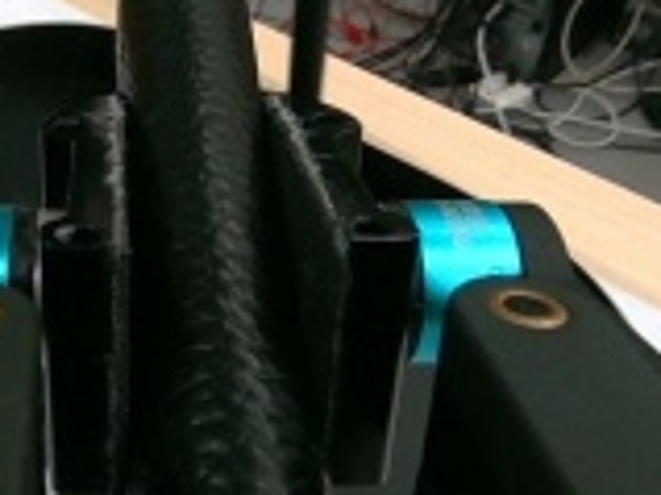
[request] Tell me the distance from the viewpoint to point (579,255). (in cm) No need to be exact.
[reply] 36 centimeters, roughly.
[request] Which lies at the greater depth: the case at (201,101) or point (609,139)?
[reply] Point (609,139) is more distant.
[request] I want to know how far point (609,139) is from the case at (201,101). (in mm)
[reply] ~1468 millimeters
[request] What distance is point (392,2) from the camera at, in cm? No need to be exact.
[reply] 173 centimeters, roughly.
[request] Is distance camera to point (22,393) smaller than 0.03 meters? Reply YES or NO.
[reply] NO
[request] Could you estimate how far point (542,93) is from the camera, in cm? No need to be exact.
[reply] Roughly 159 centimeters.
